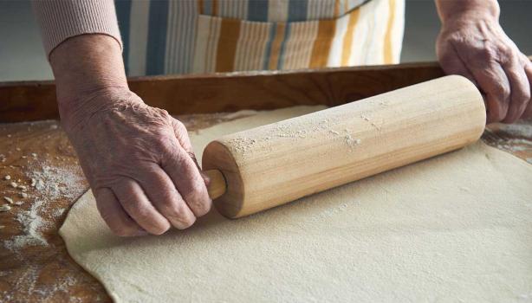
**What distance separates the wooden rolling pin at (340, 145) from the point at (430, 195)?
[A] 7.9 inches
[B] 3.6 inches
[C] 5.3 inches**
B

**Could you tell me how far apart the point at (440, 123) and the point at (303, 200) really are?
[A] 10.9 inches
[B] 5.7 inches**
B

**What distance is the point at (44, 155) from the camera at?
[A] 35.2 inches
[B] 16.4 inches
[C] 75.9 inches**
A

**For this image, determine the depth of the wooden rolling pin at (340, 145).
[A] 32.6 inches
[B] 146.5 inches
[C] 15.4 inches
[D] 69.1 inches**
A

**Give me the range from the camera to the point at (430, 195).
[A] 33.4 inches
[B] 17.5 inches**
A

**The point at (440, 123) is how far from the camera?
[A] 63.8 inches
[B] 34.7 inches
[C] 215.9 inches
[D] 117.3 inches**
B

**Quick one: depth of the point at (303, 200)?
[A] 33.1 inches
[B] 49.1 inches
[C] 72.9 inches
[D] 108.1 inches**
A

